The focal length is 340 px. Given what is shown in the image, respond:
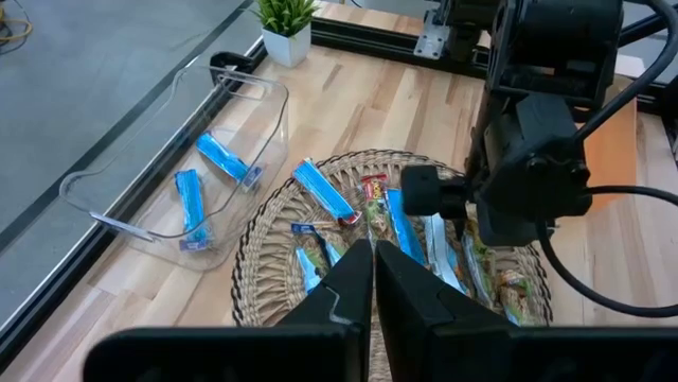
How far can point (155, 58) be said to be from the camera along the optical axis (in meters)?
2.164

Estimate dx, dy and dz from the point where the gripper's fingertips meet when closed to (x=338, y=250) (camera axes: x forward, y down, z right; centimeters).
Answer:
(29.3, 4.7, -1.4)

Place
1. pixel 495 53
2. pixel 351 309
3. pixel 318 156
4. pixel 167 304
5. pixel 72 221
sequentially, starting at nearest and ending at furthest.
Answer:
pixel 351 309 → pixel 495 53 → pixel 167 304 → pixel 318 156 → pixel 72 221

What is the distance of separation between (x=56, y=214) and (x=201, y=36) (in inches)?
57.12

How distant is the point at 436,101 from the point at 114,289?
553 mm

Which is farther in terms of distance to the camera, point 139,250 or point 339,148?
point 339,148

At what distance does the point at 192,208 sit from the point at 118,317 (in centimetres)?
14.5

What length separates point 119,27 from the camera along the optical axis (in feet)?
7.782

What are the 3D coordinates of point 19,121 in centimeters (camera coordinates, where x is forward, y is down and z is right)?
(183.4, -39.1, -174.1)

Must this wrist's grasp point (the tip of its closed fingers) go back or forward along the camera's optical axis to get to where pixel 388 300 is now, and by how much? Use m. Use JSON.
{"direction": "back", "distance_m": 0.024}

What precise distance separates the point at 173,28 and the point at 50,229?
1599 mm

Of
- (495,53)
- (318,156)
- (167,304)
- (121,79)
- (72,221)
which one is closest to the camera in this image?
(495,53)

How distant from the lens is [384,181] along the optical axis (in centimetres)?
46.6

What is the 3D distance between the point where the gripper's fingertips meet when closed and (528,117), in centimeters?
18.3

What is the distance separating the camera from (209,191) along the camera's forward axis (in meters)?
0.482

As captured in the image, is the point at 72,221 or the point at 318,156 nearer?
the point at 318,156

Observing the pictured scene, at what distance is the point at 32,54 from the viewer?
217.6cm

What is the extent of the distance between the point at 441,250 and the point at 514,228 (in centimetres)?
12.8

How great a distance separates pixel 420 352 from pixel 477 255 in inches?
14.90

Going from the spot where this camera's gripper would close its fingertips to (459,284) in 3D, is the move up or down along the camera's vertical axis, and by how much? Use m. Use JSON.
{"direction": "down", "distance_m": 0.082}

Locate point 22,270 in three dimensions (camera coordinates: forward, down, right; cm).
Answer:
(135.2, 30.2, -127.2)

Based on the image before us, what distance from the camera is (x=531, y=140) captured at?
0.220 m

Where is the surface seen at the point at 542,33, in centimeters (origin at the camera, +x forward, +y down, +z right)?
(23.2, -11.0, 13.7)

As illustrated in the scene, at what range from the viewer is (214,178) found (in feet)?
1.619

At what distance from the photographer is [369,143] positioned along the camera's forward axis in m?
0.541

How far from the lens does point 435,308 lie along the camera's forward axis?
2.51 inches
